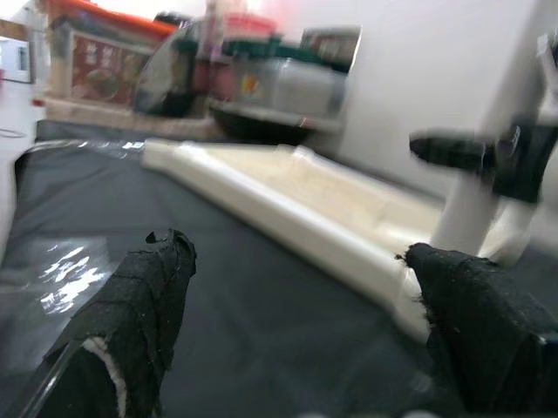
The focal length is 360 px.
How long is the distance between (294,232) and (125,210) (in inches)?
7.53

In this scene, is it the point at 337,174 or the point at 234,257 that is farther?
the point at 337,174

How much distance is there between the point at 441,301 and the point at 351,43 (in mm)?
1053

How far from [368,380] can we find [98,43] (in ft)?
3.584

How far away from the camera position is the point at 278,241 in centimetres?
40.9

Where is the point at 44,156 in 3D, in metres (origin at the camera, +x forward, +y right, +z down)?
(0.502, -0.337, -0.070)

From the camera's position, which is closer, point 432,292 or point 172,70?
point 432,292

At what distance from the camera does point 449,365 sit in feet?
0.263

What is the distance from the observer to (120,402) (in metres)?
0.061

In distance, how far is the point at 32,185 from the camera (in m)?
0.406

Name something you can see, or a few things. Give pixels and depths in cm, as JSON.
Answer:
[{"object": "white frame rail", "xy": [288, 223], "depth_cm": 39.8}]

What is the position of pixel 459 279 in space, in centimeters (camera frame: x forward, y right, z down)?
(8.0, 4.1, 1.7)

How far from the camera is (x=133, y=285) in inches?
2.80

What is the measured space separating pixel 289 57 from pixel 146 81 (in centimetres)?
44.9

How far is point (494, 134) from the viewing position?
25.3cm

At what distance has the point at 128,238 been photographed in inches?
13.35

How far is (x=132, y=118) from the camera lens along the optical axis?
106.0 centimetres

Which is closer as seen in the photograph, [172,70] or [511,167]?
[511,167]
